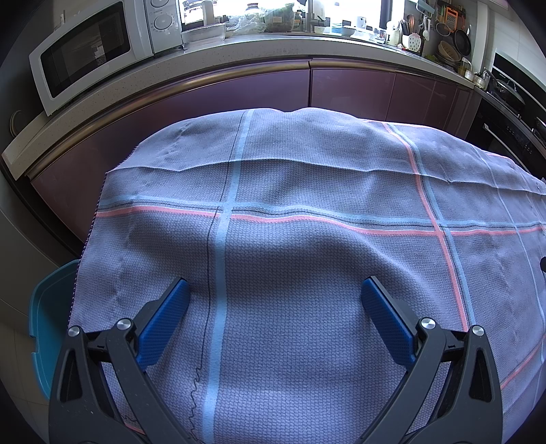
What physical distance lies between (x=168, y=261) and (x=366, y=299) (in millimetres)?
115

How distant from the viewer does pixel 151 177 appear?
150 millimetres

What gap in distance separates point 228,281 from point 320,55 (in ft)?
1.665

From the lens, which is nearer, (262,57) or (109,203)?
(109,203)

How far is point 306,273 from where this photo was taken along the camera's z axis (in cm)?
11.2

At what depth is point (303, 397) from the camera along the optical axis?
0.075m

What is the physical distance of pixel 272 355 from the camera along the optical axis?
90mm

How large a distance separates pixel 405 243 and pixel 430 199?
2.53 inches

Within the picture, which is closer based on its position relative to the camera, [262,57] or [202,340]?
[202,340]

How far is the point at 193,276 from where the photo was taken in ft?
0.361

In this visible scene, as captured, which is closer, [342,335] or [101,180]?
[342,335]

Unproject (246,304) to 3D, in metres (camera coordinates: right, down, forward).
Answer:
(-0.016, 0.044, 0.104)

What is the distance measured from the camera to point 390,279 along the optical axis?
4.22 inches

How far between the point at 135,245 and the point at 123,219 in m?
0.028

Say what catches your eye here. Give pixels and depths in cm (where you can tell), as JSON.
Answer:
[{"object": "purple checked cloth", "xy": [307, 205], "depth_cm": 13.8}, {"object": "teal bin", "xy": [48, 324]}, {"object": "curved kitchen counter", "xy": [239, 51], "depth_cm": 29.6}, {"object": "white microwave", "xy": [89, 51]}]

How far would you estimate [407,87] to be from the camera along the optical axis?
53.3 centimetres

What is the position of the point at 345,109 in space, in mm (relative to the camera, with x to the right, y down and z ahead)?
(196, -317, 513)

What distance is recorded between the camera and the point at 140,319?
66 millimetres
